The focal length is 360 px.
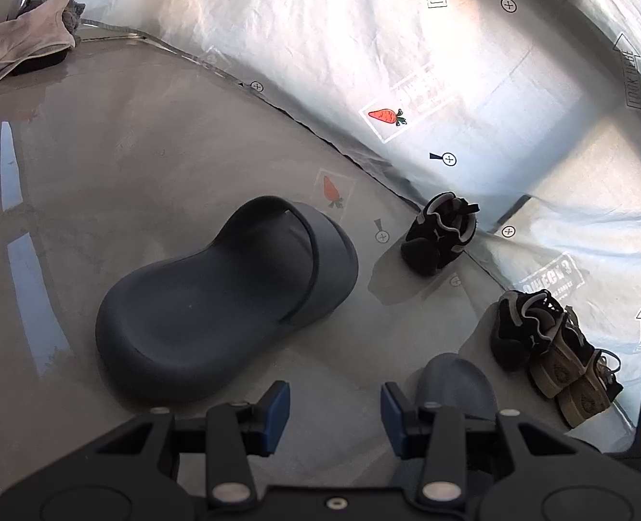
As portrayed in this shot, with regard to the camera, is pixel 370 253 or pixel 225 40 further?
pixel 225 40

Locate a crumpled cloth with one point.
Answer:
(23, 43)

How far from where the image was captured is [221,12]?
23.60 inches

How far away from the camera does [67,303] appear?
203 mm

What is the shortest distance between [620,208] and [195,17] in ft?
3.04

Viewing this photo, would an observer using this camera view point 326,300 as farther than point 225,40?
No

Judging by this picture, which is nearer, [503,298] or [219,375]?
[219,375]

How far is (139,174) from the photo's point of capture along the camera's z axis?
330mm

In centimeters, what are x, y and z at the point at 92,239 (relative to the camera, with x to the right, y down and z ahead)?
(-18.4, -2.2, 24.9)

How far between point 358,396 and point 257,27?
0.70 meters

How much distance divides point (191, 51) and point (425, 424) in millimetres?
816

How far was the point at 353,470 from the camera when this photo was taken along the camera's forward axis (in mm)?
228

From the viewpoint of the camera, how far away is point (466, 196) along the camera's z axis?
641 mm

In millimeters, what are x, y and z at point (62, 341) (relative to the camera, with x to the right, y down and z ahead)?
(-167, 46, 184)

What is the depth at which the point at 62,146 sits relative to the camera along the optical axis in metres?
0.30

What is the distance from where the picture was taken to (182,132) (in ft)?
1.39

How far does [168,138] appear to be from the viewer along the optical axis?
1.313ft

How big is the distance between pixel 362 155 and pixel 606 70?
499mm
